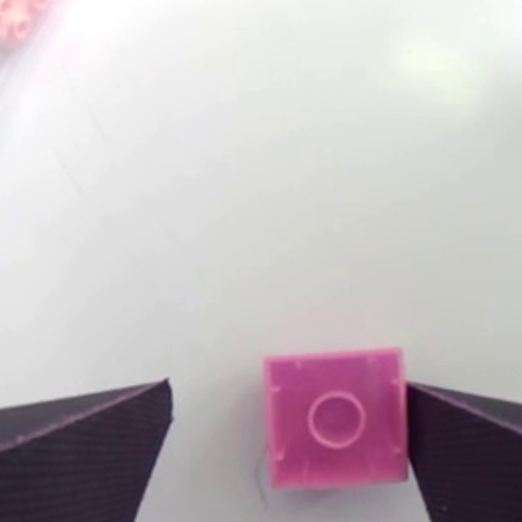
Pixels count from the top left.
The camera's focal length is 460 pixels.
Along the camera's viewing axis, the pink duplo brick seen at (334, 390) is 99 millimetres out.
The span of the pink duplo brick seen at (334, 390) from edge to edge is 31 millimetres.
